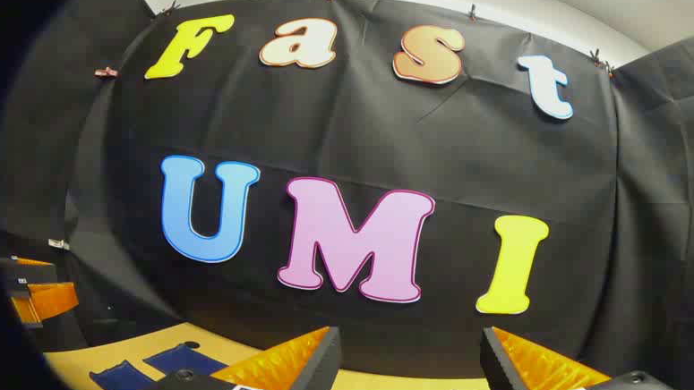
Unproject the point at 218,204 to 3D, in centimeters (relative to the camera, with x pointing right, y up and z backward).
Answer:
(-36.4, -2.7, -75.1)

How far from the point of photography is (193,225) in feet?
2.421

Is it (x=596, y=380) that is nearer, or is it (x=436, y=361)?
(x=596, y=380)

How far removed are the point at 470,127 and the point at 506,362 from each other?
64.5cm

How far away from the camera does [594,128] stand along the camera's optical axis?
0.594 meters

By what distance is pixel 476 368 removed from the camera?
60.8cm

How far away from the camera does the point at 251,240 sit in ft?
2.321

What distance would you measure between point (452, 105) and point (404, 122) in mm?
131

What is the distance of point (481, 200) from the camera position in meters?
0.614

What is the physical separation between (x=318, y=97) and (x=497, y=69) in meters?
0.479

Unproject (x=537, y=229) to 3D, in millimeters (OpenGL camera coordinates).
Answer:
(475, -99, -599)

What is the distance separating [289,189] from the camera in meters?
0.671

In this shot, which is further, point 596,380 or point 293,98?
point 293,98

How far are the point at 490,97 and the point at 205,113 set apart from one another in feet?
2.580

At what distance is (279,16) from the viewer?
760 millimetres

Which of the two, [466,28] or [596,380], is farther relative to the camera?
[466,28]

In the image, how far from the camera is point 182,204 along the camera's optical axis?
731 mm

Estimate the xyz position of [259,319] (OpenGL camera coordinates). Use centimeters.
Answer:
(-26.4, -38.6, -71.1)

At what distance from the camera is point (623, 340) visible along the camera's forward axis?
1.367ft

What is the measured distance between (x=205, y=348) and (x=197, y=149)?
67.5 centimetres

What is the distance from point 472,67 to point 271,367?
0.786 m
